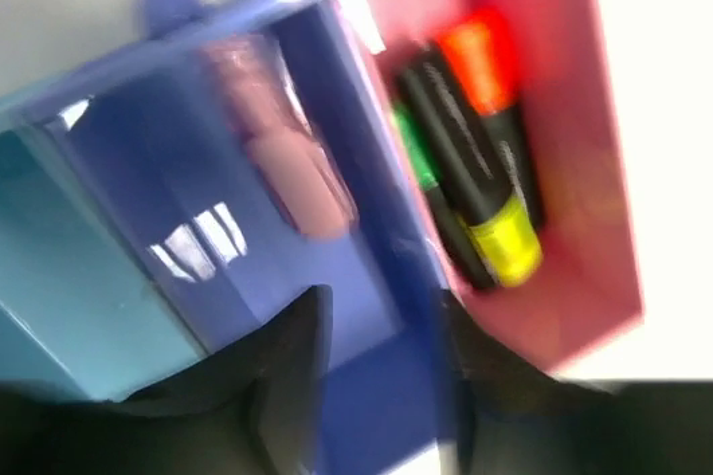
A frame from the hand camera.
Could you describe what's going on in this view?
Several open containers in teal, dark blue and pinkish red sit side by side on a pale surface. The blue one holds a pinkish object, and the red one holds a few dark, stick-like items with brightly coloured ends. The dark fingers of a gripper reach in from the bottom, and the picture is rather blurry.
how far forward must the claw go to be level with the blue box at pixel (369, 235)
About 0.067m.
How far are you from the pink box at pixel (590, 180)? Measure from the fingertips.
About 0.102m.
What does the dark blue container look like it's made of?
Smooth, shiny plastic
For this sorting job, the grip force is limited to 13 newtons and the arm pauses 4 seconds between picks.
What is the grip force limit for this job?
The grip force is limited to 13 newtons.
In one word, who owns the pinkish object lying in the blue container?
Unknown
